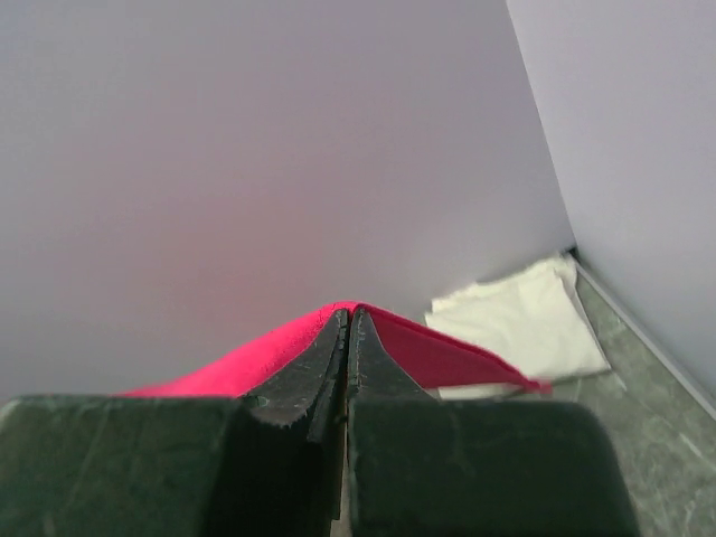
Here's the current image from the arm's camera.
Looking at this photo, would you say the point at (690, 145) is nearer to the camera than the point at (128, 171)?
Yes
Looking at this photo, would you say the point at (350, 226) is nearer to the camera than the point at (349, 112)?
No
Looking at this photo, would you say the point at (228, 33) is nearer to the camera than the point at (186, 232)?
Yes
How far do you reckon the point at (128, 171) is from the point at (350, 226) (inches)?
14.2in
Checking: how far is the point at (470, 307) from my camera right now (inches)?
31.9in
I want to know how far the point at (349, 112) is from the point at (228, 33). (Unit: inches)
7.6in
